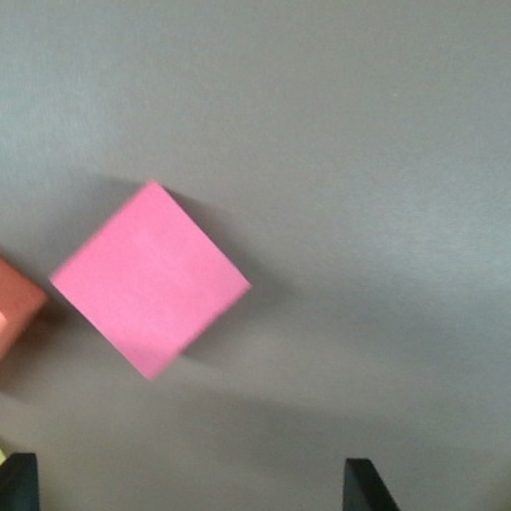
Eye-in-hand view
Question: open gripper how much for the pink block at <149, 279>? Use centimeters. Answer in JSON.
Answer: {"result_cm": 6.0}

